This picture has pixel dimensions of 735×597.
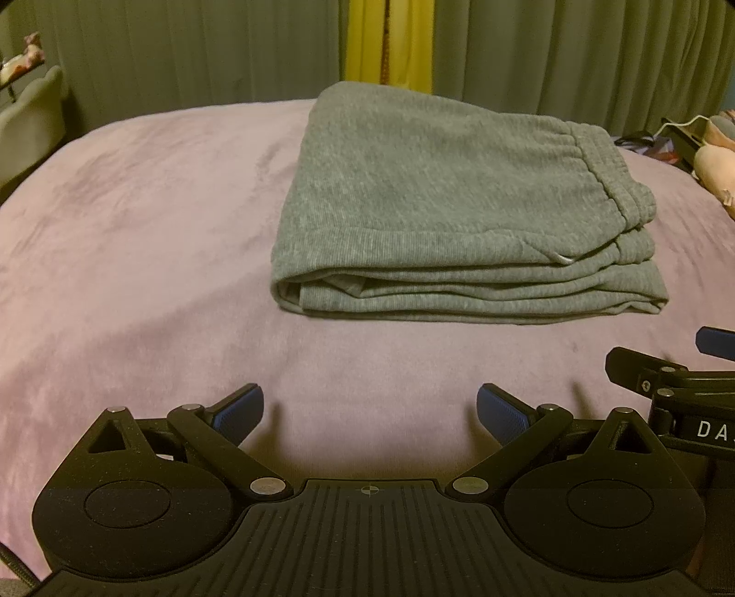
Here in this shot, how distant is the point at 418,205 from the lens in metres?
0.229

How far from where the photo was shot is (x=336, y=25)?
2.545 ft

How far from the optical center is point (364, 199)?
0.729 ft

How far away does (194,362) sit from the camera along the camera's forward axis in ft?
0.625

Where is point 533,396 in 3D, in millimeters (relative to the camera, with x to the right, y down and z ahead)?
(102, 51, 194)

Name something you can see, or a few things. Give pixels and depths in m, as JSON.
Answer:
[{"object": "pink blanket", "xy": [138, 239], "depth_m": 0.248}, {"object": "grey pants", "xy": [450, 207], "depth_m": 0.232}]

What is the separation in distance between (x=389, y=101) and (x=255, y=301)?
0.234 m

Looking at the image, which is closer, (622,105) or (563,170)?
(563,170)

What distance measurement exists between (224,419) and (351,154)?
0.715 ft

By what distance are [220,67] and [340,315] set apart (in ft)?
3.841

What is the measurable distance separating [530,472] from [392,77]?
3.945ft

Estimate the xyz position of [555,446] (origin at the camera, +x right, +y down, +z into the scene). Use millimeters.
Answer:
(51, 36, 80)

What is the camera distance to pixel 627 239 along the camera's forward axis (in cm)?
23.1

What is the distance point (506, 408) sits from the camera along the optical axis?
4.45 inches

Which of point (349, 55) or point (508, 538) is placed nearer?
point (508, 538)

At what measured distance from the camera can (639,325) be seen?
23.6 cm

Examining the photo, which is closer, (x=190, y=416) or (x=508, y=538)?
(x=508, y=538)

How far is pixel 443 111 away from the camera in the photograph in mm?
295
